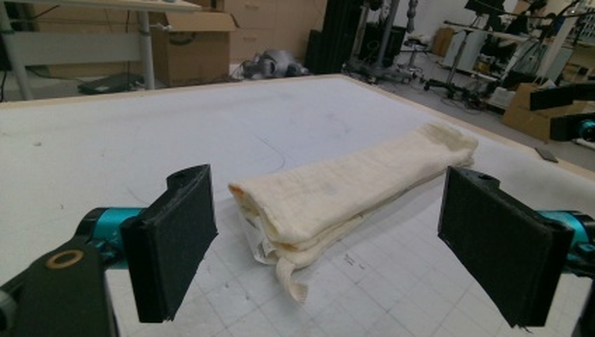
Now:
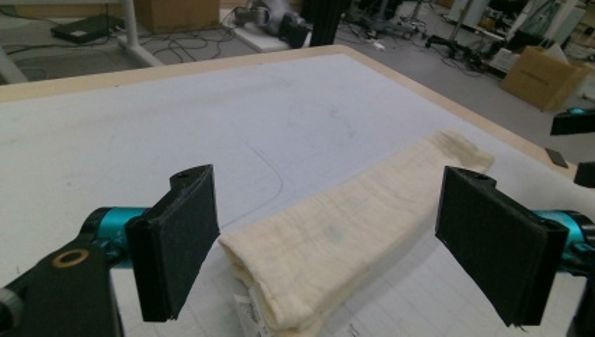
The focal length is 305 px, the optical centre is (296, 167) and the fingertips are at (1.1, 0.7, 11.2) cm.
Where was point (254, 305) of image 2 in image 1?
[259, 229]
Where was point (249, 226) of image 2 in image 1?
[255, 177]
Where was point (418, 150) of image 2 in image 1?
[407, 137]
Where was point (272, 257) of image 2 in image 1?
[275, 198]
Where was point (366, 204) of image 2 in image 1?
[359, 170]
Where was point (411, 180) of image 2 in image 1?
[401, 156]
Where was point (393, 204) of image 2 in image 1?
[383, 170]
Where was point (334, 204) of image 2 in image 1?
[330, 169]
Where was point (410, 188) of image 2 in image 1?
[399, 161]
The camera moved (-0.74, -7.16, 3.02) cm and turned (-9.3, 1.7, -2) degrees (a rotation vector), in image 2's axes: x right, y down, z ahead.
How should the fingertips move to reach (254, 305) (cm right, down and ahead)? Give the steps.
Match in image 1: (259, 229)
Lens distortion: small
Without the rotation = (259, 229) rotated by (9.3, -1.7, 2) degrees = (249, 177)
Disparity in y = 177 − 305 = -128 px
Pixels from centre = 177 − 167 = 10 px
Depth = (focal length × move down − pixels from centre × move ahead) ÷ disparity = (305 × (-7.16) − 10 × 3.02) ÷ (-128) = (-2183.8 − 30.2) ÷ (-128) = -2214 ÷ (-128) = 17.3 cm
Right of the camera = (x − centre x) × depth ÷ focal length = (254 − 296) × 17.3 ÷ 305 = -2.4 cm
Down from the camera = (y − centre y) × depth ÷ focal length = (305 − 167) × 17.3 ÷ 305 = 7.8 cm
Offset = (right, down, depth) − fingertips = (-2.4, 7.8, 17.3) − (1.1, 0.7, 11.2) = (-3.5, 7.1, 6.1) cm
Between the fingers? no
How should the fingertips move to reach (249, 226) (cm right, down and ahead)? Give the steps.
Match in image 1: (255, 177)
Lens distortion: small
Without the rotation = (255, 177) rotated by (9.3, -1.7, 2) degrees = (246, 126)
Disparity in y = 126 − 226 = -100 px
Pixels from centre = 126 − 167 = -41 px
Depth = (focal length × move down − pixels from centre × move ahead) ÷ disparity = (305 × (-7.16) − (-41) × 3.02) ÷ (-100) = (-2183.8 − (-123.82)) ÷ (-100) = -2059.98 ÷ (-100) = 20.6 cm
Right of the camera = (x − centre x) × depth ÷ focal length = (249 − 296) × 20.6 ÷ 305 = -3.2 cm
Down from the camera = (y − centre y) × depth ÷ focal length = (226 − 167) × 20.6 ÷ 305 = 4.0 cm
Offset = (right, down, depth) − fingertips = (-3.2, 4.0, 20.6) − (1.1, 0.7, 11.2) = (-4.3, 3.3, 9.4) cm
Between the fingers? no
